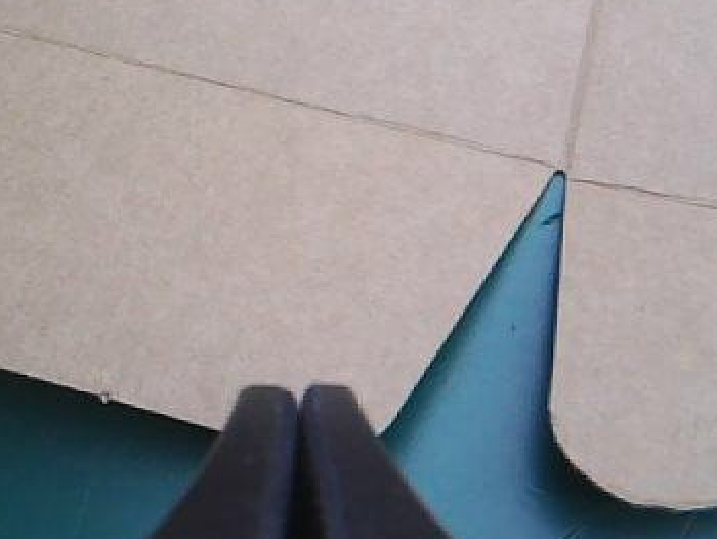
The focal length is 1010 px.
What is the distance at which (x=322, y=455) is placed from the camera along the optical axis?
3.96 inches

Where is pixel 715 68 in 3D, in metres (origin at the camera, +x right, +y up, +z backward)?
(0.094, 0.053, -0.272)

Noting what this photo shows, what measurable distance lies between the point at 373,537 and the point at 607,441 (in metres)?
0.156

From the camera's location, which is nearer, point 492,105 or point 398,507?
point 398,507

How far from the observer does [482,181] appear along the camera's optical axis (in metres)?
0.261

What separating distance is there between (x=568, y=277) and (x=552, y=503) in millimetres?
53

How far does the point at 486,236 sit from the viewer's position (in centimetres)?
25.4

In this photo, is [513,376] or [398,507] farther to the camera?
[513,376]

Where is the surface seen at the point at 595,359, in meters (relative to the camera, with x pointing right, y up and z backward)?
(0.054, -0.020, -0.241)

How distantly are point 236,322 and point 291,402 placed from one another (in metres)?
0.134

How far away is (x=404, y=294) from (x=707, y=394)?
0.233 ft

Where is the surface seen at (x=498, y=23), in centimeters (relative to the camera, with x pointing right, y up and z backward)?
(3.9, 6.8, -28.1)

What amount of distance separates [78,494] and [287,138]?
4.10 inches

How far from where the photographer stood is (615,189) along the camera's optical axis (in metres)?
0.259

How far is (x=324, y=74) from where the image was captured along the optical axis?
27.7 cm

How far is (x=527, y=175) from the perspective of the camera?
0.857 ft

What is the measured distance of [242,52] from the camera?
281mm

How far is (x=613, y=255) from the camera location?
0.825 ft

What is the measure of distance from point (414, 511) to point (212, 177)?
0.184 metres

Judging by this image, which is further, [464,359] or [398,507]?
[464,359]

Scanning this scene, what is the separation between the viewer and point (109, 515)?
0.783ft
